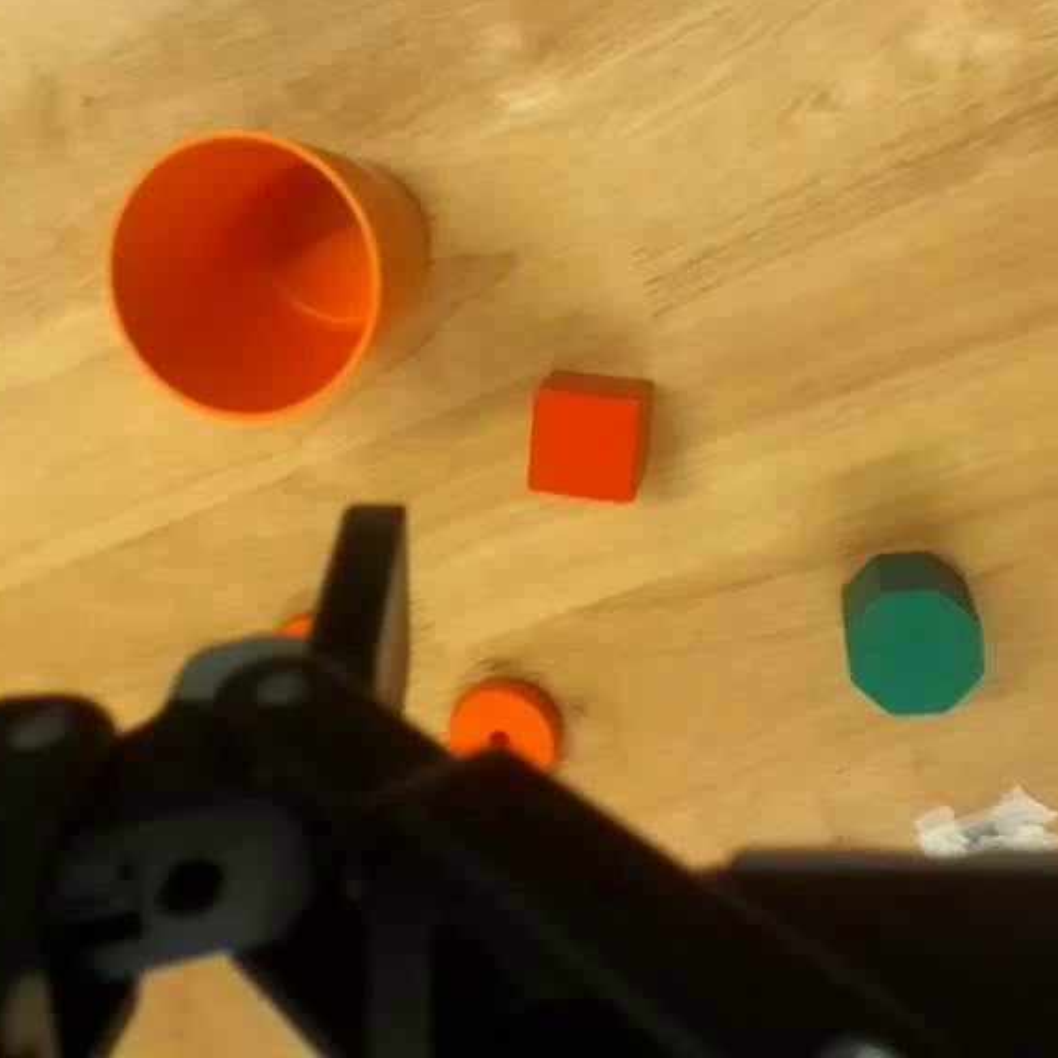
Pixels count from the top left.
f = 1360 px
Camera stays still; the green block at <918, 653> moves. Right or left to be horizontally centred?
Left
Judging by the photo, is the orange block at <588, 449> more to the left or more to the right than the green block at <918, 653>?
Left
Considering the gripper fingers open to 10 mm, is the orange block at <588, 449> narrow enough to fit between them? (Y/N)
N
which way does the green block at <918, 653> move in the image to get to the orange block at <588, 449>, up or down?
Up
